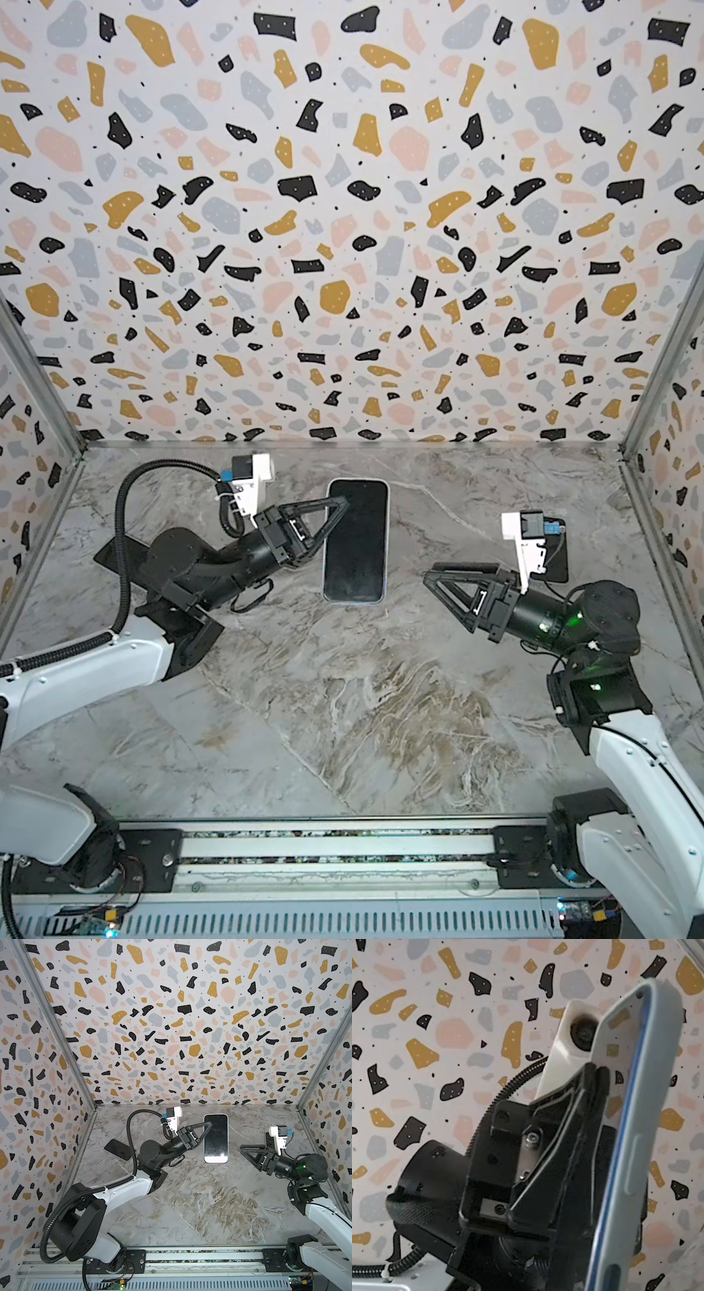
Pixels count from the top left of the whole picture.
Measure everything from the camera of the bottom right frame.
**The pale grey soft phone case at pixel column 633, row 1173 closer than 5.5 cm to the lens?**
No

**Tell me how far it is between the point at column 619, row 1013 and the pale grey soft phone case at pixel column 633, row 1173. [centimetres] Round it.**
The Euclidean distance from the point at column 619, row 1013 to the pale grey soft phone case at pixel column 633, row 1173 measures 7 cm.

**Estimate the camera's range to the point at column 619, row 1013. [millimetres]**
The point at column 619, row 1013 has a depth from the camera of 177 mm.

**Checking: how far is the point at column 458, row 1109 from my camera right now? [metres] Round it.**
The distance between the lens and the point at column 458, row 1109 is 0.84 m.

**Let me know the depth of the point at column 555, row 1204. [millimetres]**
The camera sees the point at column 555, row 1204 at a depth of 217 mm.

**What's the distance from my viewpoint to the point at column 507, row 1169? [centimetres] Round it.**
The point at column 507, row 1169 sits 25 cm from the camera.

